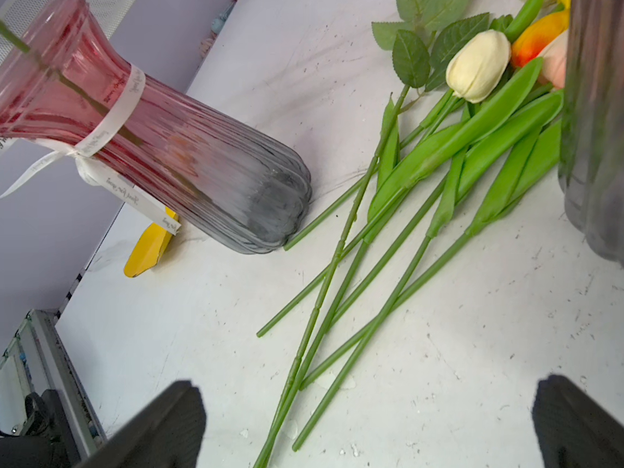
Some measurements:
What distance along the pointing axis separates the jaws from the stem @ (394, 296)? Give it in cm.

About 13.4cm, forward only.

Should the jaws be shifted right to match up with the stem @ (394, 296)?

yep

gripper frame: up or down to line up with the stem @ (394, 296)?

Move the gripper down.

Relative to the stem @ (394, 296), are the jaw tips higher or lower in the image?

The jaw tips are lower in the image.

